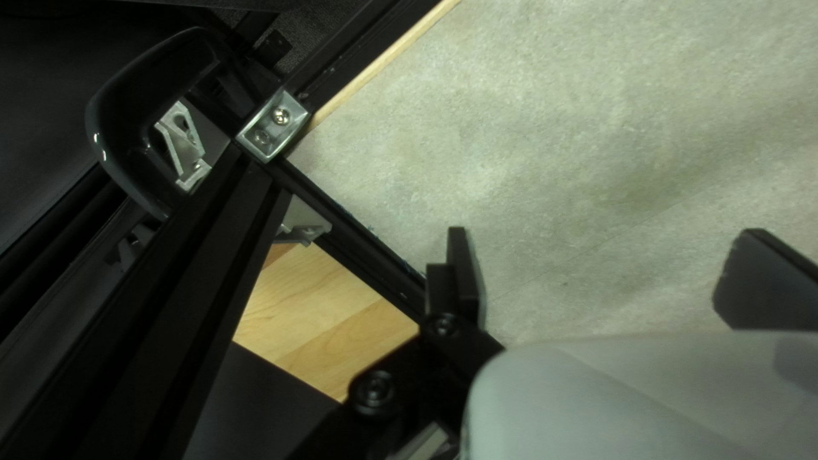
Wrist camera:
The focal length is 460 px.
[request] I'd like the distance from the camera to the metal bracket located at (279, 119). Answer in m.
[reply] Around 0.23 meters.
